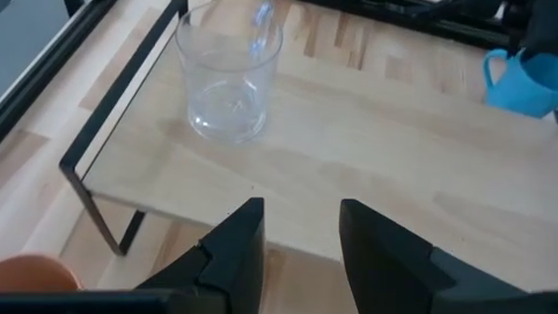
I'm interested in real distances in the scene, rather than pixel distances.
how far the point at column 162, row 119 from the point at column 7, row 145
26.3 centimeters

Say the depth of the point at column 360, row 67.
59.3 centimeters

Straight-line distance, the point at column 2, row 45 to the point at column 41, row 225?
172.2 centimeters

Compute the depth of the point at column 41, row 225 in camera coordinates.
39.6 centimeters

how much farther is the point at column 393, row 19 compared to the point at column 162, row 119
35.1 centimeters

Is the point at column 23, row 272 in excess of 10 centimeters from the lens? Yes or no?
yes

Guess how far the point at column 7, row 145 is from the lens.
43.8 centimeters

